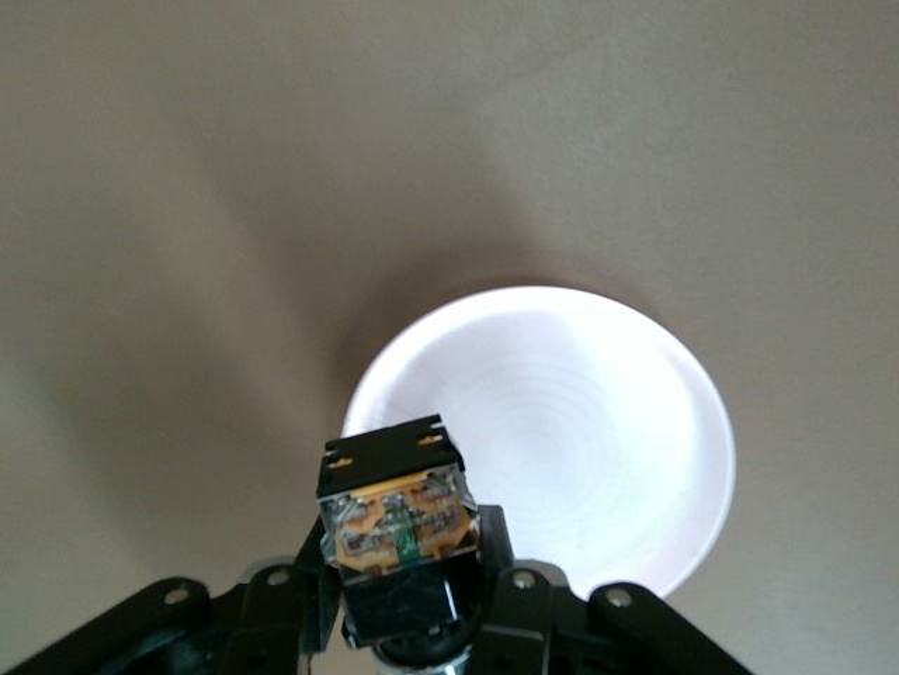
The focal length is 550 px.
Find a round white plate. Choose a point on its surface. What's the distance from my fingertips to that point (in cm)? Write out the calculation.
Where the fingertips would meet: pixel (417, 537), depth ≈ 16.4 cm
Round white plate: pixel (587, 425), depth ≈ 26.2 cm
Forward = object depth - fingertip depth = 26.2 - 16.4 = 9.8 cm
Right of the fingertips ≈ 7.6 cm
Down from the fingertips ≈ -1.8 cm
Straight-line distance = √(forward² + right² + down²) = √(9.8² + 7.6² + (-1.8)²) = 12.5 cm
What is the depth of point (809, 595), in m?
0.283
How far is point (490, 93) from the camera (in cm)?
23.2
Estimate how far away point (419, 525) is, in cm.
13.2
